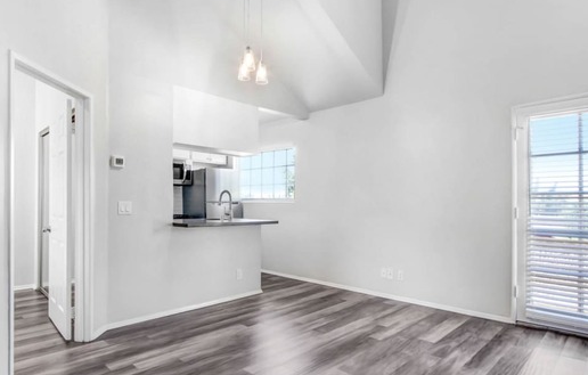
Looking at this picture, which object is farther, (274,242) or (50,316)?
(274,242)

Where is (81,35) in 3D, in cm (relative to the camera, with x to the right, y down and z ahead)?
(-167, -118, 287)

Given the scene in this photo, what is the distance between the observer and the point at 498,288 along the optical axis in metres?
3.68

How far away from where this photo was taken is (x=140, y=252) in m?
3.48

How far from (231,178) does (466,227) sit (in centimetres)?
310

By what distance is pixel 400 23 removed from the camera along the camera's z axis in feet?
14.4

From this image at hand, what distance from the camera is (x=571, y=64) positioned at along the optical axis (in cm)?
336

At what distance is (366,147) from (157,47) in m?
2.68

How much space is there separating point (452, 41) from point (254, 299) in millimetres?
3634

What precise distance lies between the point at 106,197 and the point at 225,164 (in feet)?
7.36

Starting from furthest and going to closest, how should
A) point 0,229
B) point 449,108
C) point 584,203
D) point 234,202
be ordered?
1. point 234,202
2. point 449,108
3. point 584,203
4. point 0,229

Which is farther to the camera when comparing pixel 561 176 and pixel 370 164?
pixel 370 164

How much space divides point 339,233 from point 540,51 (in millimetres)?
2927

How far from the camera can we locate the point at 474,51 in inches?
153

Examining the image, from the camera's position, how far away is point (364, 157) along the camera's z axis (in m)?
4.78

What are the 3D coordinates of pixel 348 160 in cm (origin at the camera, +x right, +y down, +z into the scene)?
(72, -36, 496)

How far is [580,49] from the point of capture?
3.31 meters

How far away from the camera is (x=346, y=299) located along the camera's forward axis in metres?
4.44

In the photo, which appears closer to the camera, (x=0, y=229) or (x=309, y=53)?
(x=0, y=229)

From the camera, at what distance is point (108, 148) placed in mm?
3269

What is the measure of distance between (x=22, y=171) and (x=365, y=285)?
483cm

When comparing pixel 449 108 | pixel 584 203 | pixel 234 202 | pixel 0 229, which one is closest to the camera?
pixel 0 229

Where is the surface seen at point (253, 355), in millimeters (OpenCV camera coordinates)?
(-313, 1291, 2765)
